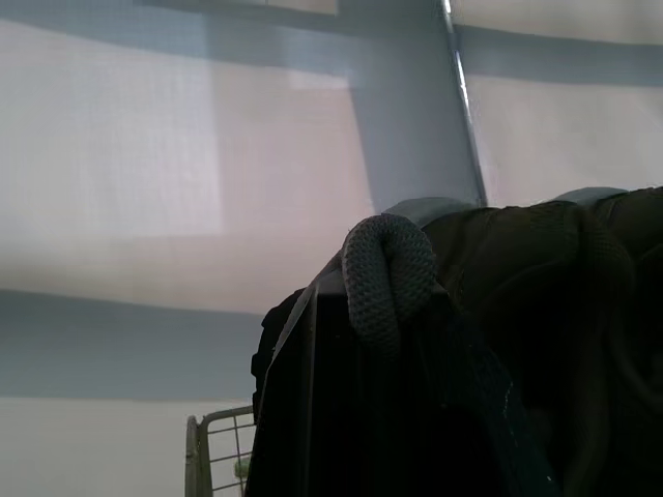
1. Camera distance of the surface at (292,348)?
The distance between the lens and the surface at (292,348) is 69 millimeters.
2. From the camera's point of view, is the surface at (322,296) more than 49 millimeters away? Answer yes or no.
yes
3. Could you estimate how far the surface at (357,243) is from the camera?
In camera coordinates, the surface at (357,243) has a depth of 75 millimeters.
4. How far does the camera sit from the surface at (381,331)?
The surface at (381,331) has a depth from the camera of 67 millimeters.
